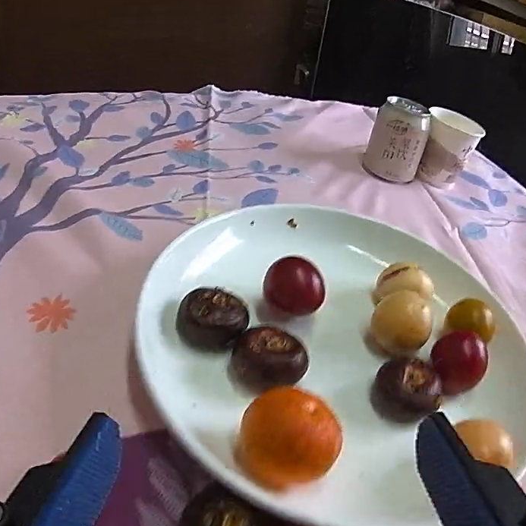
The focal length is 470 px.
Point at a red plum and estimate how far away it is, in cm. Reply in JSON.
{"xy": [294, 285], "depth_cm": 28.5}
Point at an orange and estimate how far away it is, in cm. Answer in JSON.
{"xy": [290, 436], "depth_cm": 19.4}
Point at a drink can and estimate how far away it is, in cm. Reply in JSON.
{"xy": [398, 138], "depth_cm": 48.7}
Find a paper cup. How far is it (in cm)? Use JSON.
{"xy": [453, 146], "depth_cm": 49.4}
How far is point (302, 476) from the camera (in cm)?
19.7
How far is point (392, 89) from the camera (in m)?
1.17
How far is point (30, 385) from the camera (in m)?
0.23
